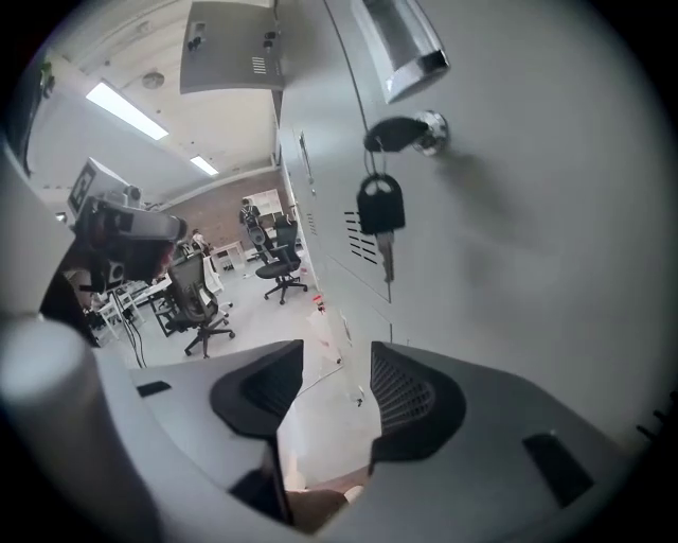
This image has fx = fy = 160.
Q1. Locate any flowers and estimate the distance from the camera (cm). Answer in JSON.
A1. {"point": null, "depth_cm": null}

